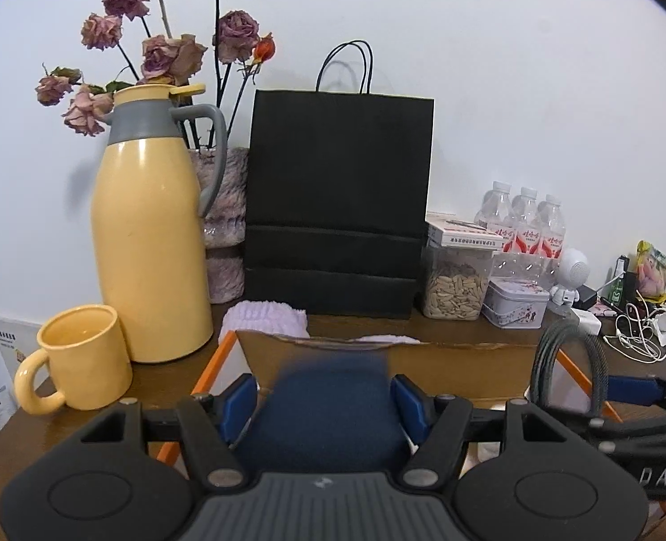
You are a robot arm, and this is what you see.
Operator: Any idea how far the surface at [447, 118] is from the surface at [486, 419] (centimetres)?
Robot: Roughly 54.6 cm in a straight line.
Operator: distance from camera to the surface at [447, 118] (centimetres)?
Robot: Close to 51.1 cm.
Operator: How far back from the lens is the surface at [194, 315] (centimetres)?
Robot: 36.2 cm, roughly.
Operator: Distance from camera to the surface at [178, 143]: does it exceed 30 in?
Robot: Nope.
